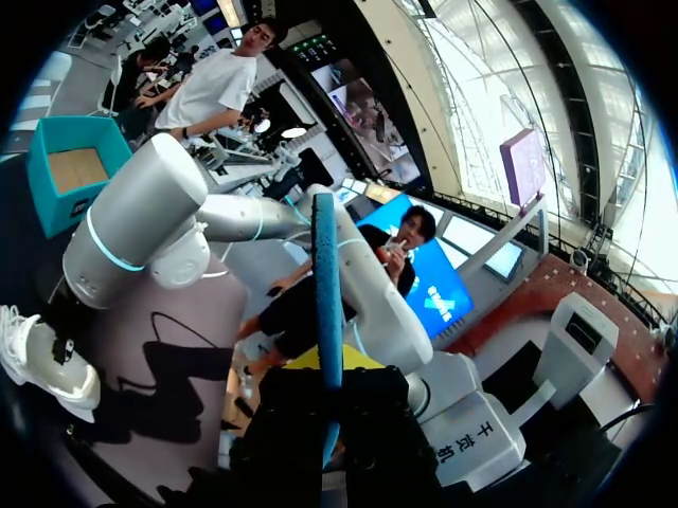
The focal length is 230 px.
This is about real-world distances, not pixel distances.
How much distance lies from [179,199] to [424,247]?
1.581 meters

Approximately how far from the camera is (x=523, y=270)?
202.6 cm

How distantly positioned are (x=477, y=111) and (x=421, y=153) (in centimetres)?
250.3

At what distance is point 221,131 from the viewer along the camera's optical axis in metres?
2.496

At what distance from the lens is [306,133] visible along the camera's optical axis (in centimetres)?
638.4

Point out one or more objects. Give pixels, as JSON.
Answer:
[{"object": "insole", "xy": [326, 275]}, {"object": "shoe", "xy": [41, 361]}]

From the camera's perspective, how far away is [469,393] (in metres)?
0.364

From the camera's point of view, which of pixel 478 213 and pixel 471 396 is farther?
pixel 478 213

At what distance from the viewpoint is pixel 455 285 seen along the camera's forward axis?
150.9 centimetres

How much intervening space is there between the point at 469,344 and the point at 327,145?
6839mm

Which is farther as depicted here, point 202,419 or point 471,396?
point 202,419

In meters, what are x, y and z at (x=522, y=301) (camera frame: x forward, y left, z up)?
(1.783, -2.011, -0.455)

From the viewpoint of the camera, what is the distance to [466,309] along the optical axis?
1492mm

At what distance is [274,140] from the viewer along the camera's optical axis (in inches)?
238.19

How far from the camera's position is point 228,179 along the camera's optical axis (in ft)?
8.220

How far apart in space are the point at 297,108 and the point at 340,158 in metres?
2.243

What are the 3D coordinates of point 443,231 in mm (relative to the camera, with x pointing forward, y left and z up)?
(3485, -1797, 474)

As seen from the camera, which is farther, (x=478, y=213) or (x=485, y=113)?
(x=478, y=213)
